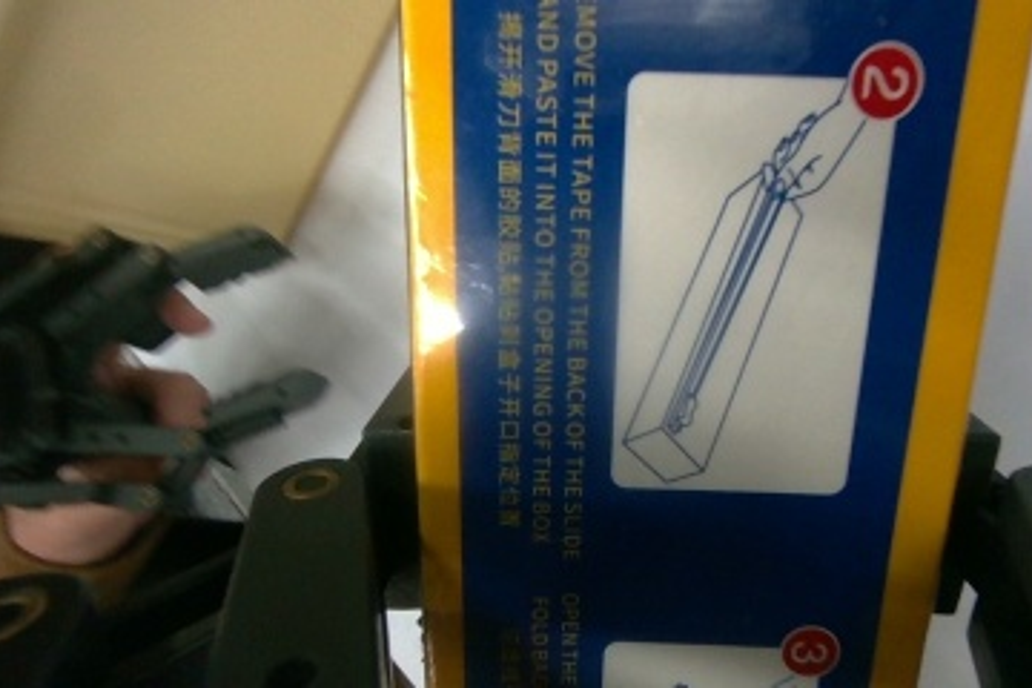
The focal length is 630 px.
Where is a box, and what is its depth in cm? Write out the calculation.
Position in the image: (706, 173)
Edges: (417, 344), (976, 344)
Span in the image = 976 − 417 = 559 px
Real span ≈ 6.0 cm
Depth = focal length × real span / span in the image = 630 × 6.0 / 559 = 6.8 cm
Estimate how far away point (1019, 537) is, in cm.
6.5
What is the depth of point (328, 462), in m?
0.075
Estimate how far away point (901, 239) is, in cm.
6.4
